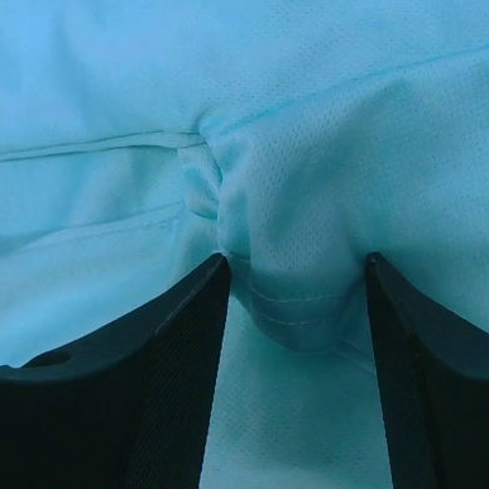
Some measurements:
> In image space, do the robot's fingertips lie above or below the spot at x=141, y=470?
In the image, the robot's fingertips are above the spot at x=141, y=470.
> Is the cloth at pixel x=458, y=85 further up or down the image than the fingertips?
The cloth at pixel x=458, y=85 is further up in the image.
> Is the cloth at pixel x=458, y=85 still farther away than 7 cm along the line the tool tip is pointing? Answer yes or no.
No.
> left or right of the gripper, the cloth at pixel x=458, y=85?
Right, judging by the image.
